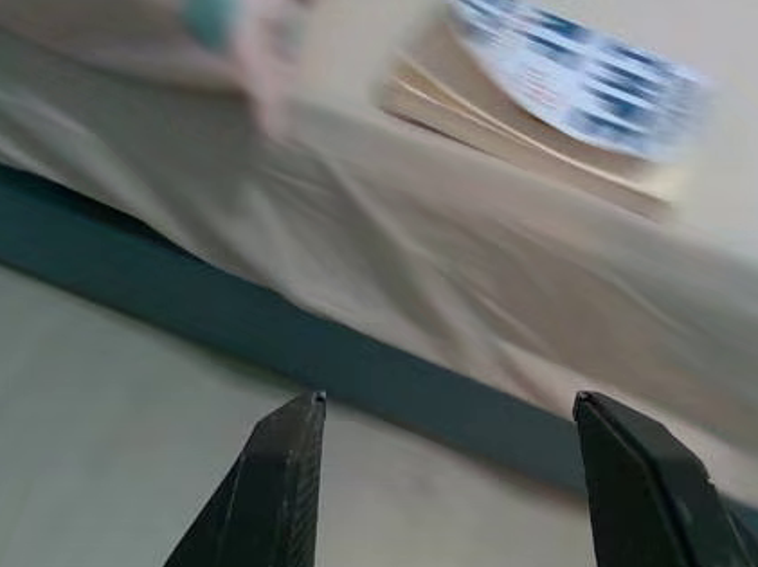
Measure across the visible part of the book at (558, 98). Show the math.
Real size ≈ 16.2 cm
Opposite edges: (413, 40), (689, 151)
Size in pixels = √((689 − 413)² + (151 − 40)²) = 297 px
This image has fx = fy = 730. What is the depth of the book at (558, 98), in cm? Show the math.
Distance = focal length × real size / size in pixels = 730 × 16.2 / 297 = 39.8 cm
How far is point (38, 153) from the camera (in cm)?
50.4
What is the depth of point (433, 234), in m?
0.42
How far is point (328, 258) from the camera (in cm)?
46.6
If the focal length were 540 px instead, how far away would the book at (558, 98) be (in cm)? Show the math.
Distance = focal length × real size / size in pixels = 540 × 16.2 / 297 = 29.5 cm
